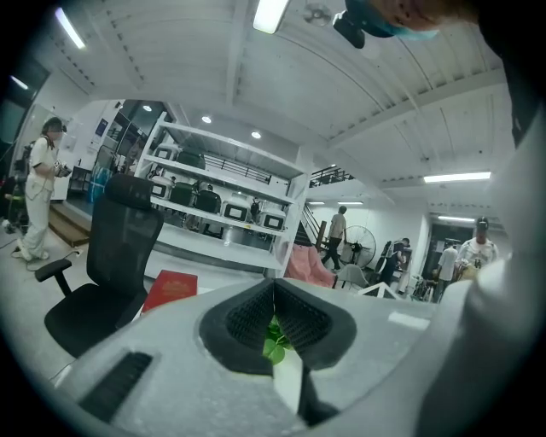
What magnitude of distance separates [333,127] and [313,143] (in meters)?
0.48

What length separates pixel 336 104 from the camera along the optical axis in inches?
55.50

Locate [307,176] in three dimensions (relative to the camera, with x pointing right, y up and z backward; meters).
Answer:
(0.452, 0.524, -1.640)

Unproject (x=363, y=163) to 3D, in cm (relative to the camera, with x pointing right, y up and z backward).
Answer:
(212.0, 124.0, -257.6)

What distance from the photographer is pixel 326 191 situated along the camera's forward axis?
5.28 m

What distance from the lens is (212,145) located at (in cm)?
145.8

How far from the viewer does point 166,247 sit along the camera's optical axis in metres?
1.67

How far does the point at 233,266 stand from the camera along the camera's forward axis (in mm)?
2023

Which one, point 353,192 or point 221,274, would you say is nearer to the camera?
point 221,274

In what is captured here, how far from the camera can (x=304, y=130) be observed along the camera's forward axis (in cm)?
214.8

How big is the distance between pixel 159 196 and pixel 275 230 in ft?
4.73

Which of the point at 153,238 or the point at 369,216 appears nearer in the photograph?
the point at 153,238

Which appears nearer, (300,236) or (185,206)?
(185,206)

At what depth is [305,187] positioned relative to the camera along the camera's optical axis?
1645 millimetres

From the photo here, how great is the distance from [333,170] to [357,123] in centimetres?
438.2

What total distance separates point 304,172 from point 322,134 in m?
1.28

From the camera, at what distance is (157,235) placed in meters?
0.56
